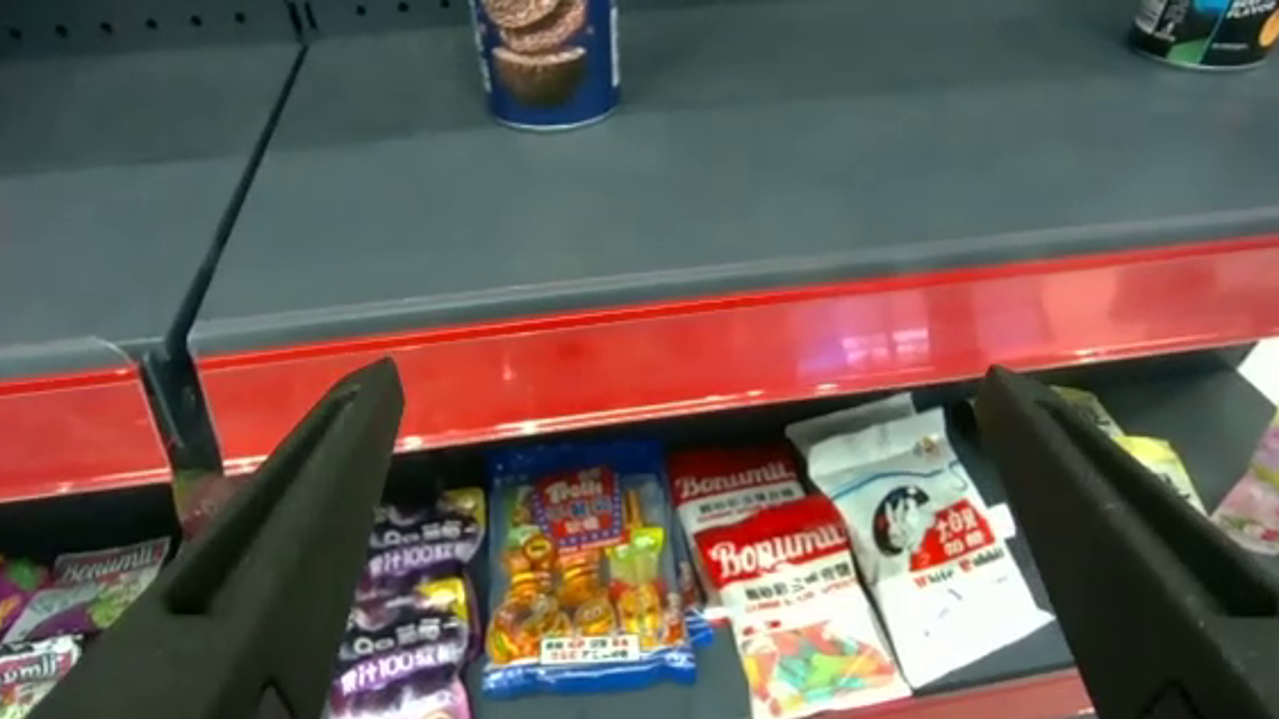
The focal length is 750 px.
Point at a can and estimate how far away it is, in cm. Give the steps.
Pixel: (545, 37)
Endpoints: (481, 64), (617, 64)
Size in the image = 617 − 481 = 136 px
Real size ≈ 6.2 cm
Distance from the camera = focal length × real size / size in the image = 750 × 6.2 / 136 = 34.2 cm
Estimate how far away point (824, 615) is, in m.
0.587
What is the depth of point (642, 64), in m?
0.398
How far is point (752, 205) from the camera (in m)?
0.288
